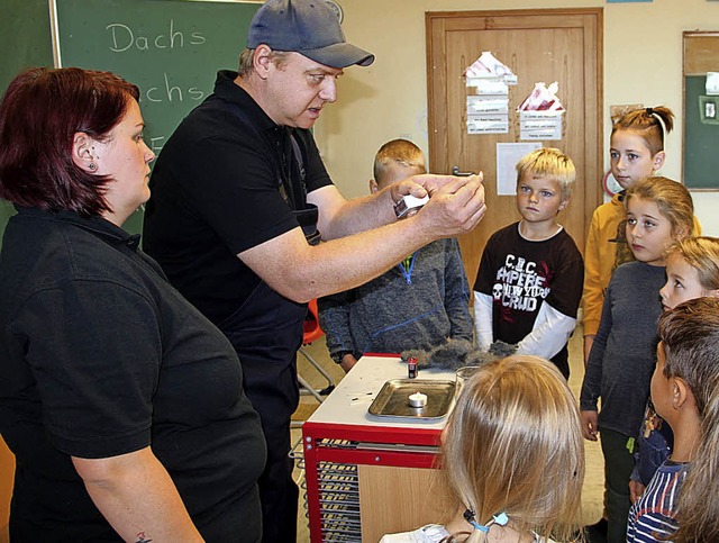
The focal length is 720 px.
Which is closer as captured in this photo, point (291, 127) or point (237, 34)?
point (291, 127)

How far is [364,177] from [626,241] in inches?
126

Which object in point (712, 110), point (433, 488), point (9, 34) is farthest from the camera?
point (712, 110)

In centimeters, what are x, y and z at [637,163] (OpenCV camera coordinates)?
(102, -40, 267)

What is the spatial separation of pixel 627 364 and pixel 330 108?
3.73 metres

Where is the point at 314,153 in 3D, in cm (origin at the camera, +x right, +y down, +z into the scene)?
(-12, -32, 196)

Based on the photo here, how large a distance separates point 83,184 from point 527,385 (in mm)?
761

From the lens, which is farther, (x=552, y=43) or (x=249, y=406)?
(x=552, y=43)

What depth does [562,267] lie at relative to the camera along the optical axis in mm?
2506

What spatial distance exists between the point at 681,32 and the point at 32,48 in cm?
424

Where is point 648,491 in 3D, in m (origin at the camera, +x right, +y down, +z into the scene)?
(0.55, 0.42, 1.37)

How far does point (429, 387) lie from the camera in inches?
70.9

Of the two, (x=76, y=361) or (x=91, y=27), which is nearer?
(x=76, y=361)

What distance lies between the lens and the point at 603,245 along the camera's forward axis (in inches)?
104

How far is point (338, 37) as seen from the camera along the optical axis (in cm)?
162

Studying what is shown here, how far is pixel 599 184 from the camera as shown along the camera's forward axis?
5223 mm

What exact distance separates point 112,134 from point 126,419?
43 centimetres

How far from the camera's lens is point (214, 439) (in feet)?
4.00

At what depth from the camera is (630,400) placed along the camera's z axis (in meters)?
2.05

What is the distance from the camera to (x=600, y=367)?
2.23 metres

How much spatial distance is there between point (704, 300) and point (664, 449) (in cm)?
41

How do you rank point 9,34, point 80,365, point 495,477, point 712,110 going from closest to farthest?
point 80,365 → point 495,477 → point 9,34 → point 712,110

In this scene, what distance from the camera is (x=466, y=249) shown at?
17.7ft
